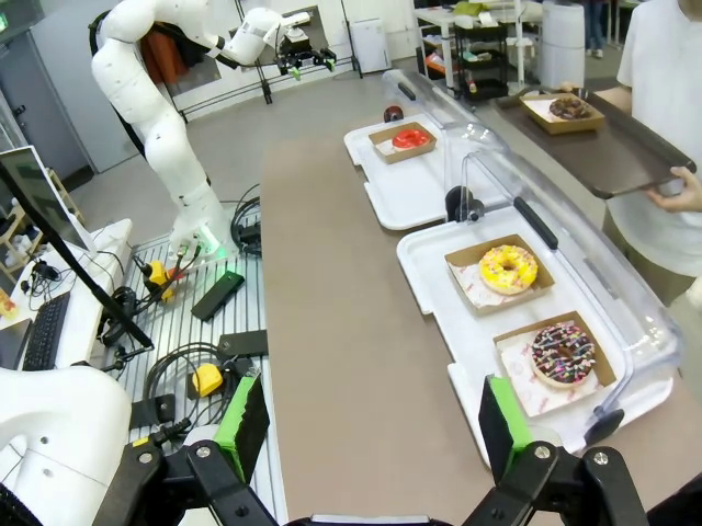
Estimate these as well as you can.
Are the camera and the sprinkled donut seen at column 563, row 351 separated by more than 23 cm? Yes.
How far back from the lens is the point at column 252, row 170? Relative to the camera, the point at column 252, row 170 sits at a depth of 278.2 cm.
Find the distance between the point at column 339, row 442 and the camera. From where the picture was taken, the point at column 339, row 442 is about 50.7 cm away.
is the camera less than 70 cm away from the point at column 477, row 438 Yes.
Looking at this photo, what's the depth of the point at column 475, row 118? The point at column 475, row 118 sits 68.3 cm from the camera.
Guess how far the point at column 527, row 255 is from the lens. In camera coordinates, the point at column 527, row 255 has a depth of 61.4 cm.
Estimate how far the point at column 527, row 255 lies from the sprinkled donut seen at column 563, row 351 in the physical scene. In the real scene, the sprinkled donut seen at column 563, row 351 and the point at column 527, row 255 are separated by 18.9 cm, point to point.
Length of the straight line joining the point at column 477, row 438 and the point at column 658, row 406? The straight-line distance between the point at column 477, row 438 and the point at column 658, row 406 is 27.9 cm.
